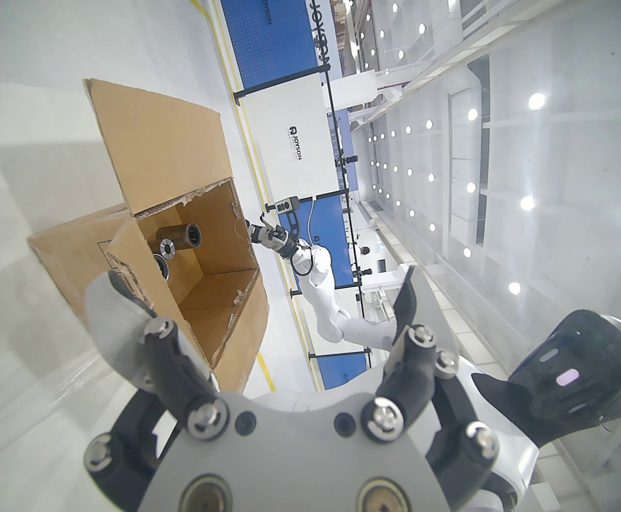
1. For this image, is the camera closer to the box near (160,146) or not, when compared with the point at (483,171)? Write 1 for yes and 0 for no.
1
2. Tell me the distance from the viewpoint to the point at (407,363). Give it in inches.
roughly 3 in
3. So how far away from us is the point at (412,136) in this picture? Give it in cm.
roughly 679 cm
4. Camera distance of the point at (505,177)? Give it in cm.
roughly 437 cm
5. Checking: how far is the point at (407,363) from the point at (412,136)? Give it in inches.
roughly 332 in
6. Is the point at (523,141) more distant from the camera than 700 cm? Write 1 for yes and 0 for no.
0
